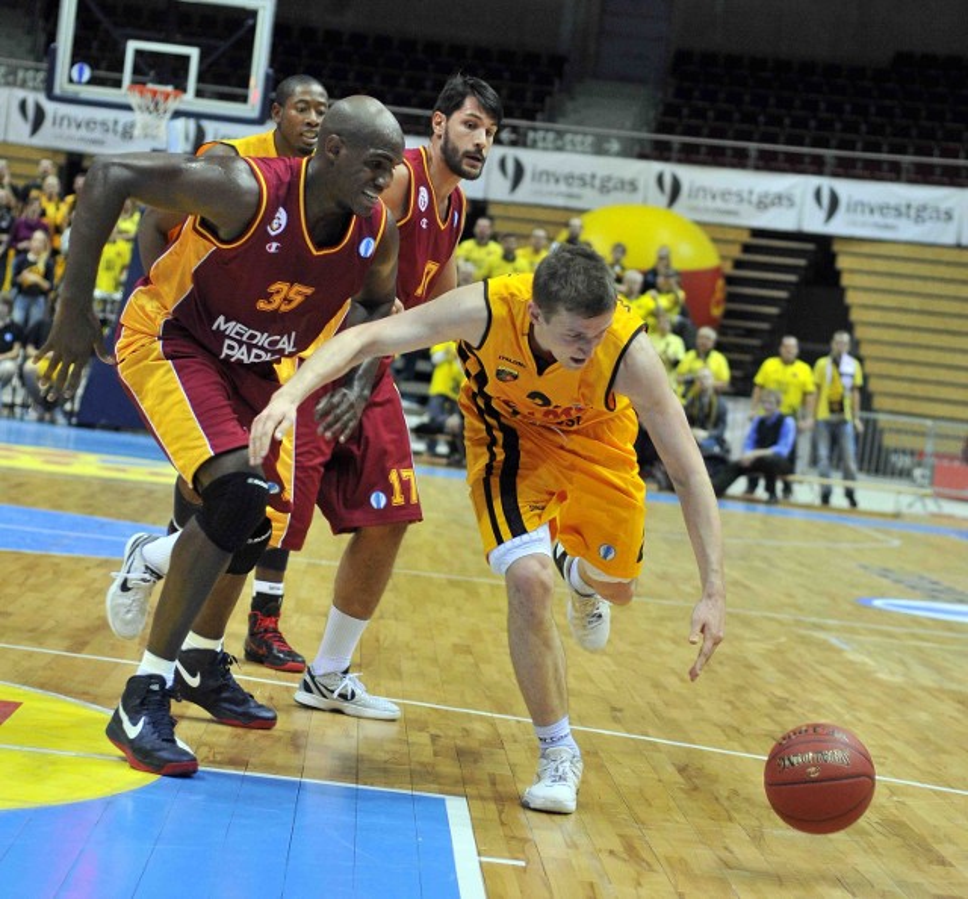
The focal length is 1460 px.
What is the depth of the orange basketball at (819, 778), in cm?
390.0
